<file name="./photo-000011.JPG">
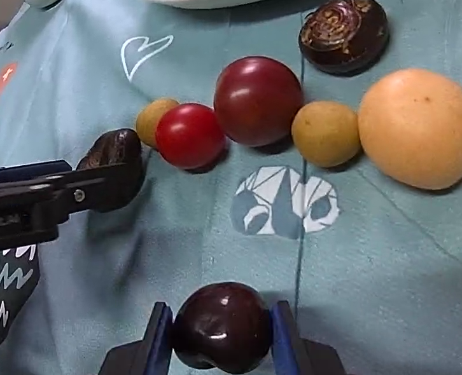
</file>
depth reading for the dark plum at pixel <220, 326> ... 10 cm
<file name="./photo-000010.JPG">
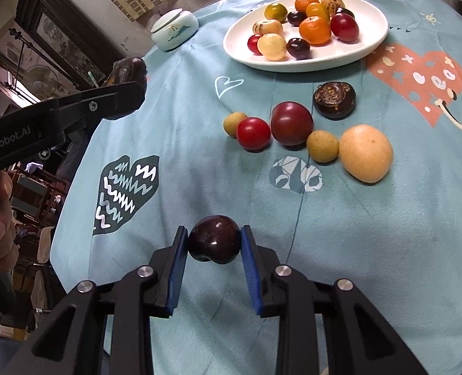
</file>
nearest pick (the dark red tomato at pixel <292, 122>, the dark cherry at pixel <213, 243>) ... the dark cherry
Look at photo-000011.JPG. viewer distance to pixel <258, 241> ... 16 cm
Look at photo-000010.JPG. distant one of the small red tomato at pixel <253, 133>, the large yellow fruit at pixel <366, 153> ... the small red tomato
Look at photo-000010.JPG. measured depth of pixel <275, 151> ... 19 cm
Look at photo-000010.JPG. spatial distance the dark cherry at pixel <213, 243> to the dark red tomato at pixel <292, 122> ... 11 cm
